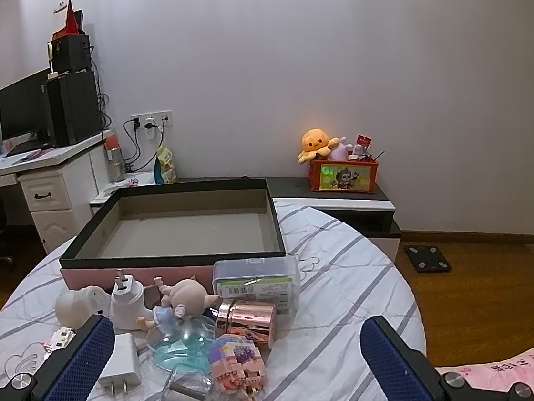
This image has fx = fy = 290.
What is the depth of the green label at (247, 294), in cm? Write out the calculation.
True span ≈ 7.7 cm
Opposite edges: (217, 294), (292, 294)
Span in pixels = 292 − 217 = 75 px
Distance from the camera = focal length × true span ÷ span in pixels = 290 × 7.7 ÷ 75 = 29.8 cm
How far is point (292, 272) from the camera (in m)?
0.29
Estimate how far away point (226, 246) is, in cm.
43.3
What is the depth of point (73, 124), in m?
1.23
